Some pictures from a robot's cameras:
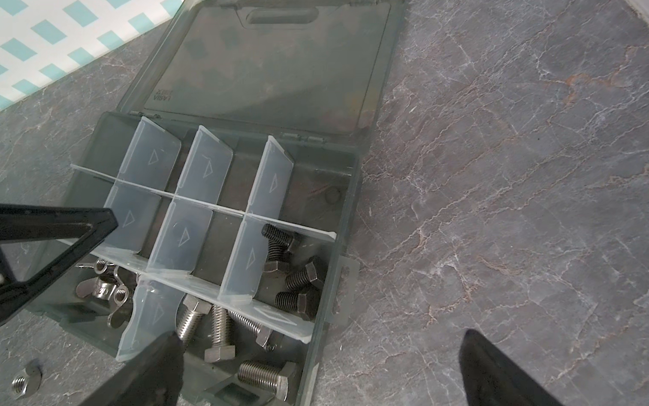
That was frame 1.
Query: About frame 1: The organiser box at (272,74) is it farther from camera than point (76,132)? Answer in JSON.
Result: {"estimate": false}
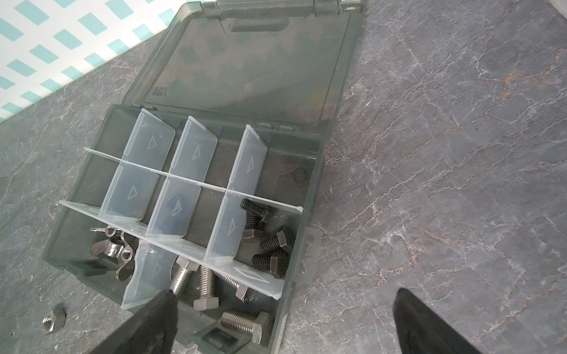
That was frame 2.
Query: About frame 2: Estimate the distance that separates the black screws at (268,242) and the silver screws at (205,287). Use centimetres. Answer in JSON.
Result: {"estimate_cm": 7.8}
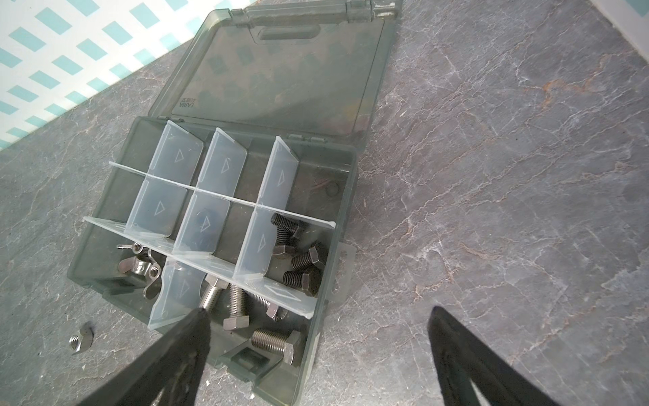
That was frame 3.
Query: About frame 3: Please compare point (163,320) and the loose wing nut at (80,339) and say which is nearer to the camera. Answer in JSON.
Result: {"estimate": "point (163,320)"}
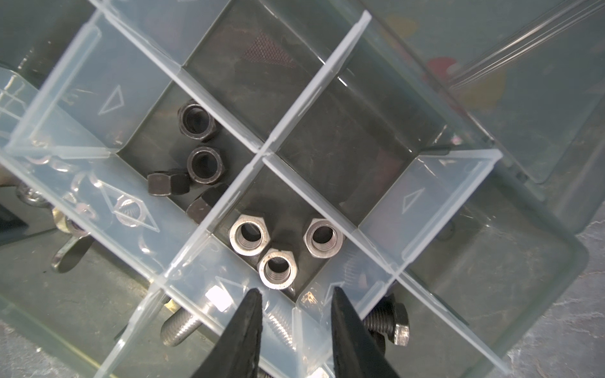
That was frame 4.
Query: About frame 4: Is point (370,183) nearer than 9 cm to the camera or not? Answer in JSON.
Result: {"estimate": false}
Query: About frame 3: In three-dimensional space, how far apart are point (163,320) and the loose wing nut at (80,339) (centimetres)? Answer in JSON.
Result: {"estimate_cm": 17.4}
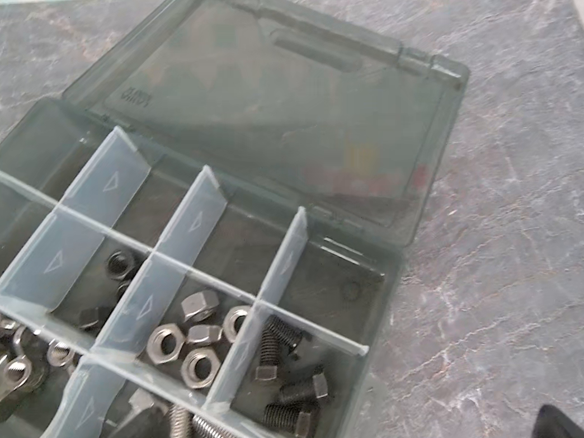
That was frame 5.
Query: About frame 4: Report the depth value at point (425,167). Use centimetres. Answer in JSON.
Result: {"estimate_cm": 12.5}
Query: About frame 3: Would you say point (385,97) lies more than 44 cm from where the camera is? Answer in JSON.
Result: {"estimate": false}
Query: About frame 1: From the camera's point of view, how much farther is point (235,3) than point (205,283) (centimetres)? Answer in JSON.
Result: {"estimate_cm": 10.5}
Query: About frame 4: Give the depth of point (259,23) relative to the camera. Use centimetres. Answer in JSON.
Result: {"estimate_cm": 12.5}
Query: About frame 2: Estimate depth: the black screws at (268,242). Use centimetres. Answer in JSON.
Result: {"estimate_cm": 22.7}
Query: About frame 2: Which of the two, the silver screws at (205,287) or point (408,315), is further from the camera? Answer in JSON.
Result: {"estimate": "silver screws at (205,287)"}
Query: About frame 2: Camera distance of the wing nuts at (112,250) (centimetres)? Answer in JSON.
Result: {"estimate_cm": 28.0}
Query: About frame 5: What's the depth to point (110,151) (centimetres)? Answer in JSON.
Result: {"estimate_cm": 29.2}
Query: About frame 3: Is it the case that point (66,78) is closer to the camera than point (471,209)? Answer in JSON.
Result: {"estimate": false}
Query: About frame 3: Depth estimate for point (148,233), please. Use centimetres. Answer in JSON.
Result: {"estimate_cm": 26.1}
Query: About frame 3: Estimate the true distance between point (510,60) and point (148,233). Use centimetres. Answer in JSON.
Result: {"estimate_cm": 42.3}
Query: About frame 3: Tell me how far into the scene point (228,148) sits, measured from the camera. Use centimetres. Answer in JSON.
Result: {"estimate_cm": 25.3}
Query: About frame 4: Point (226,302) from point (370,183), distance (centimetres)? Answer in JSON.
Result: {"estimate_cm": 10.5}
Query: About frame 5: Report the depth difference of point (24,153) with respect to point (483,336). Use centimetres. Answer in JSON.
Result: {"estimate_cm": 5.7}
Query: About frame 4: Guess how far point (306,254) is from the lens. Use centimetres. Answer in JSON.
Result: {"estimate_cm": 14.7}
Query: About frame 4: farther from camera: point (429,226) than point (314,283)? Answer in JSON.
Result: {"estimate": false}
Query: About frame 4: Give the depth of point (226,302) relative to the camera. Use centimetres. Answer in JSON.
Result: {"estimate_cm": 10.3}
